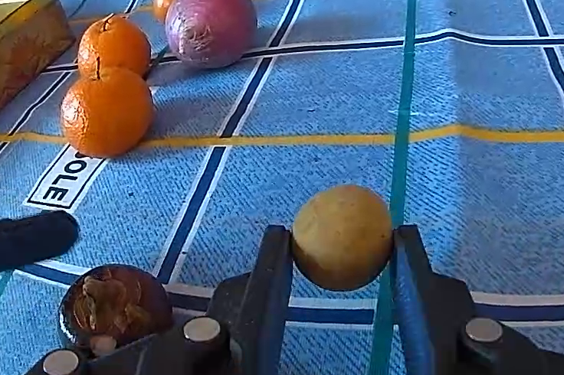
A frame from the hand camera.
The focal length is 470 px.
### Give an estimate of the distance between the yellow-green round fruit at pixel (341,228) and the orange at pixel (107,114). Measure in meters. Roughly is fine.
0.14 m

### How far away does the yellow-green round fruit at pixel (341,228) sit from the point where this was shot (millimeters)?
109 mm

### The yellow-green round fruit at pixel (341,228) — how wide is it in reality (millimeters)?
24 mm

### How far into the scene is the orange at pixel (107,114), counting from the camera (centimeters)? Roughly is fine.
20 cm

